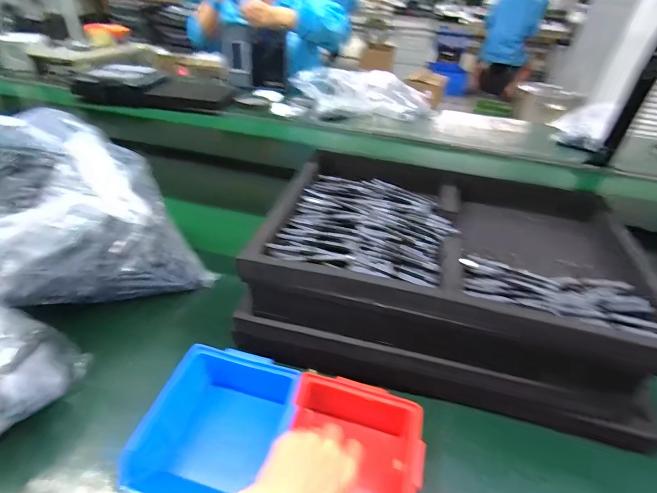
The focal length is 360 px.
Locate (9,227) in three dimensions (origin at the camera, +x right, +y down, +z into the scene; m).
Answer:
(-0.306, -0.018, 0.348)

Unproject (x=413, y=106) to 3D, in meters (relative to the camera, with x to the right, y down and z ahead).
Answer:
(0.281, -0.461, 1.190)

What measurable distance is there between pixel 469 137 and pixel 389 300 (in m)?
0.910

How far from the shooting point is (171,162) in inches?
35.74

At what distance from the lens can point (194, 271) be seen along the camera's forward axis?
0.532 metres

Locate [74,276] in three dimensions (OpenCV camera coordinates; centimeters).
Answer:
(-29.3, 3.5, 41.8)

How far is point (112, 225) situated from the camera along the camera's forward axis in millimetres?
443

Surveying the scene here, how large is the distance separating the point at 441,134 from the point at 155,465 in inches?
43.49

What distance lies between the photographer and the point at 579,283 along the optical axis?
0.381 m

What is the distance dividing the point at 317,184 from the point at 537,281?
300 mm

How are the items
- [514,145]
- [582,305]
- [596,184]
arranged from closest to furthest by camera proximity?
[582,305] → [596,184] → [514,145]

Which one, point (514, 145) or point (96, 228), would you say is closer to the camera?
point (96, 228)

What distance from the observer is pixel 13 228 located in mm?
351

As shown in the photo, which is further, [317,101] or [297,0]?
[297,0]

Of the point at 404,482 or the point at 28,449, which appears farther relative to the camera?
the point at 28,449

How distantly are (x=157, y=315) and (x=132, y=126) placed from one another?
2.623 ft

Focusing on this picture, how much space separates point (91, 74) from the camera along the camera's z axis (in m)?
1.134

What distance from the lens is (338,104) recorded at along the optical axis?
3.884 ft

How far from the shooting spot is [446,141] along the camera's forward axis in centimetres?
112.8

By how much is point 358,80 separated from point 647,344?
1079mm

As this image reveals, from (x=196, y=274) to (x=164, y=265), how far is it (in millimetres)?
45

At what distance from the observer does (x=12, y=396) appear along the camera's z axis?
34.7 centimetres

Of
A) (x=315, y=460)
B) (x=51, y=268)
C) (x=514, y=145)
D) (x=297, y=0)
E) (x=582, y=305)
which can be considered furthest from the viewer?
(x=297, y=0)
